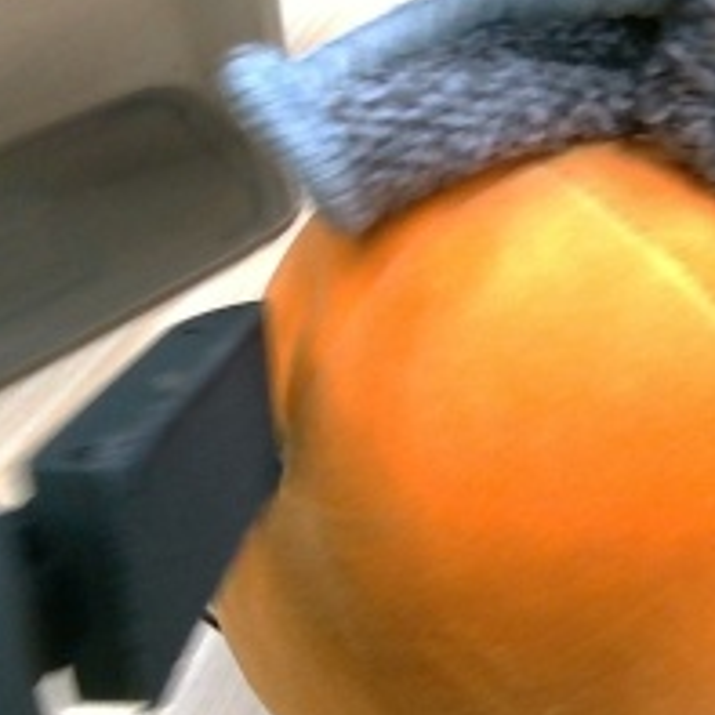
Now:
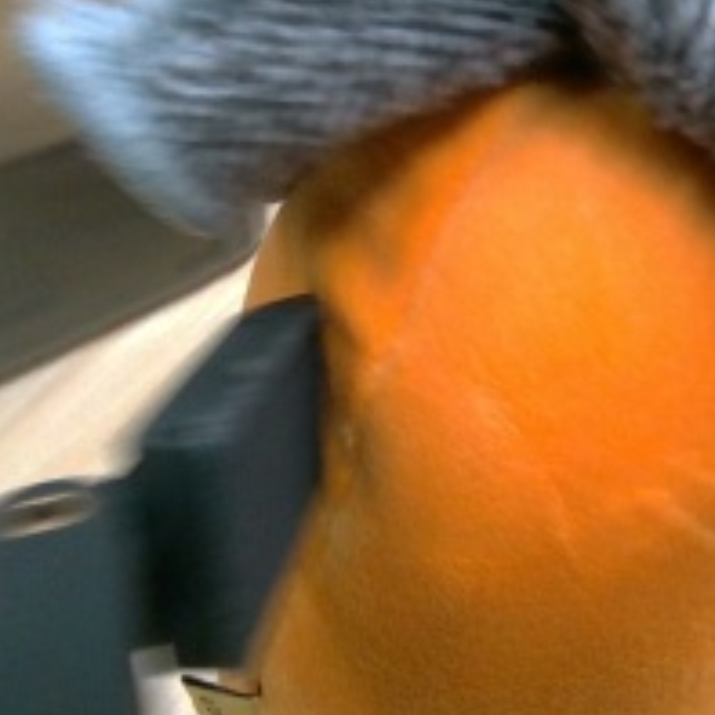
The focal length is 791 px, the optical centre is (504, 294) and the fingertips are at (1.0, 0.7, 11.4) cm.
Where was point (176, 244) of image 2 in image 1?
[219, 214]
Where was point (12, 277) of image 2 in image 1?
[61, 250]
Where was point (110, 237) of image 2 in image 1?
[155, 208]
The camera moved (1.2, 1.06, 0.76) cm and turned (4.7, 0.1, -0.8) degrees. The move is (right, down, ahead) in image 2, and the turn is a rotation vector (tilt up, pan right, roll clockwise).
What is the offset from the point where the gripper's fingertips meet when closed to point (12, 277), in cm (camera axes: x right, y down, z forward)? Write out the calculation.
Same point in image 1: (61, 250)
Lens distortion: small
Corrected for the turn = (61, 250) rotated by (-4.7, -0.1, 0.8) degrees = (60, 309)
Parallax in x = 60 - 12 = 48 px
Pixels from centre = 60 - 504 = -444 px
Depth = (focal length × move right - pixels from centre × move ahead) / parallax = (791 × 1.2 - (-444) × 0.76) / 48 = (949.2 - (-337.44)) / 48 = 1286.64 / 48 = 26.8 cm
Right of the camera ≈ -16.8 cm
Down from the camera ≈ -0.6 cm
From the fingertips = (right, down, depth) - fingertips = (-16.8, -0.6, 26.8) - (1.0, 0.7, 11.4) = (-17.8, -1.3, 15.4) cm
Would closing now pinch that exact spot? no
